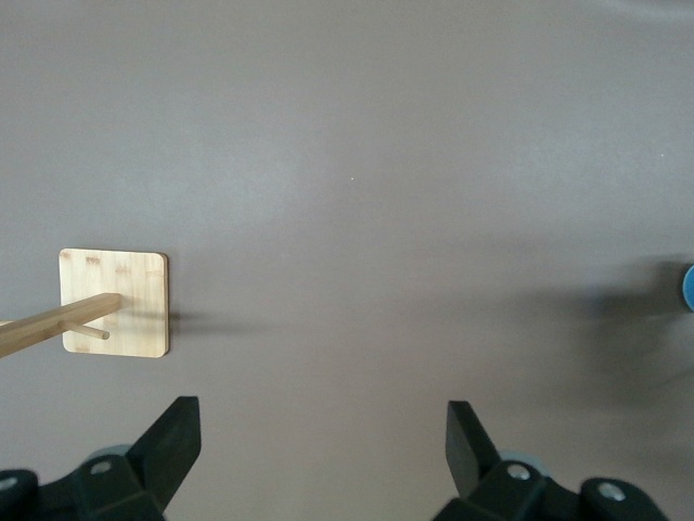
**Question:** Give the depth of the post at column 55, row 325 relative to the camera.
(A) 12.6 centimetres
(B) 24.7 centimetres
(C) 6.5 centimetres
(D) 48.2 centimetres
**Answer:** (D) 48.2 centimetres

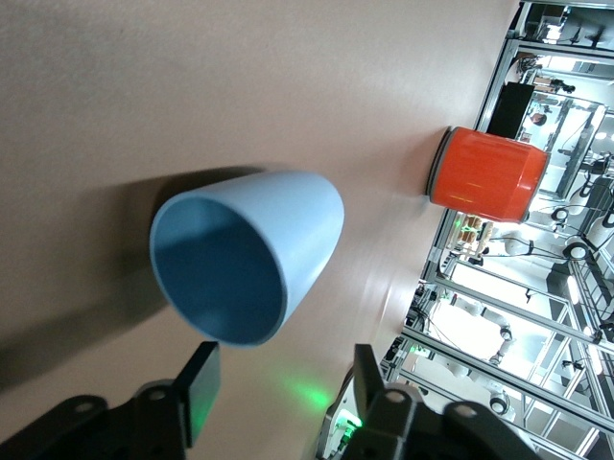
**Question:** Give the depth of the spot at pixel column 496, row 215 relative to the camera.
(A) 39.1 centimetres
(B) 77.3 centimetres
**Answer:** (B) 77.3 centimetres

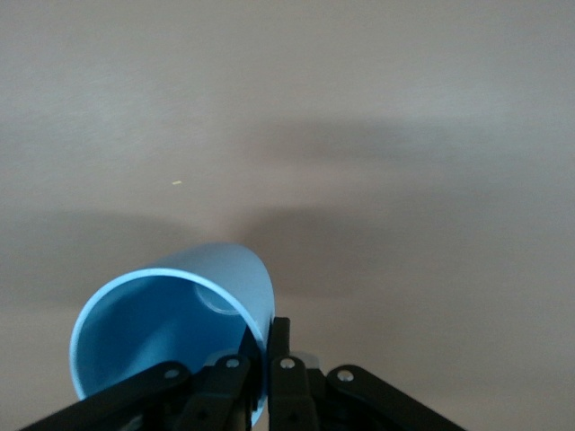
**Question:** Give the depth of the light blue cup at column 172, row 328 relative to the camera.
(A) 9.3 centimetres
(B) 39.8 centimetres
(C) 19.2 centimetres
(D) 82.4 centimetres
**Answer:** (C) 19.2 centimetres

